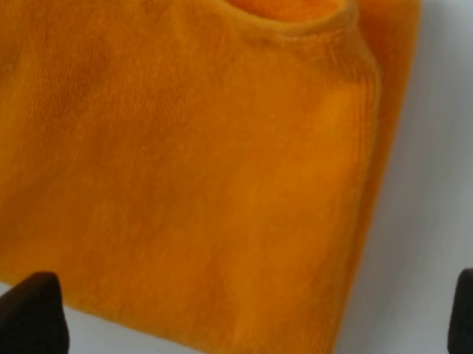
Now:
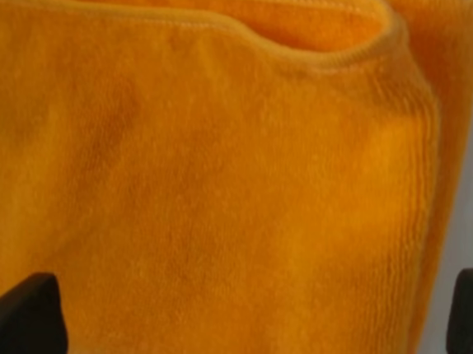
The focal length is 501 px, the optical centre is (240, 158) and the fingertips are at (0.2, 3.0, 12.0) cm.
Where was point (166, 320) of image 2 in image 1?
[126, 259]
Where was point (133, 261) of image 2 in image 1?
[97, 205]
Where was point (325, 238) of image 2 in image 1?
[278, 187]
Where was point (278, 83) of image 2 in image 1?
[243, 49]
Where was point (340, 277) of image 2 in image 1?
[289, 219]
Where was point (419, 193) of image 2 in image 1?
[360, 148]
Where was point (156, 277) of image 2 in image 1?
[118, 220]
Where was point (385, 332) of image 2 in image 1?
[326, 265]
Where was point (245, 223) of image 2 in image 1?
[205, 174]
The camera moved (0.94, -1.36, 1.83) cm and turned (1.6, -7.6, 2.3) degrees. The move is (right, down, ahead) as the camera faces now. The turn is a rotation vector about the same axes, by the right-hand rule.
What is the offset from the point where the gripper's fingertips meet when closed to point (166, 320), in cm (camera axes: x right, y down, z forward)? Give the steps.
Match in image 1: (126, 259)
Lens distortion: small
Without the rotation = (126, 259) rotated by (-1.6, 7.6, -2.3) degrees = (198, 275)
Shift in y = 275 - 320 = -45 px
Pixels from centre = 275 - 158 = 117 px
Depth = (focal length × move down - pixels from centre × move ahead) / shift = (501 × (-1.36) - 117 × 1.83) / (-45) = (-681.36 - 214.11) / (-45) = -895.47 / (-45) = 19.9 cm
Right of the camera = (x - centre x) × depth / focal length = (166 - 240) × 19.9 / 501 = -2.9 cm
Down from the camera = (y - centre y) × depth / focal length = (320 - 158) × 19.9 / 501 = 6.4 cm
Offset = (right, down, depth) - fingertips = (-2.9, 6.4, 19.9) - (0.2, 3.0, 12.0) = (-3.1, 3.4, 7.9) cm
Would the fingertips close on that exact spot? no
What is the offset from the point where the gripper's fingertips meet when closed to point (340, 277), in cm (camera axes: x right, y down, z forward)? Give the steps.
Match in image 1: (289, 219)
Lens distortion: small
Without the rotation = (289, 219) rotated by (-1.6, 7.6, -2.3) degrees = (360, 231)
Shift in y = 231 - 277 = -46 px
Pixels from centre = 231 - 158 = 73 px
Depth = (focal length × move down - pixels from centre × move ahead) / shift = (501 × (-1.36) - 73 × 1.83) / (-46) = (-681.36 - 133.59) / (-46) = -814.95 / (-46) = 17.7 cm
Right of the camera = (x - centre x) × depth / focal length = (340 - 240) × 17.7 / 501 = 3.5 cm
Down from the camera = (y - centre y) × depth / focal length = (277 - 158) × 17.7 / 501 = 4.2 cm
Offset = (right, down, depth) - fingertips = (3.5, 4.2, 17.7) - (0.2, 3.0, 12.0) = (3.3, 1.2, 5.7) cm
Would the fingertips close on that exact spot? no
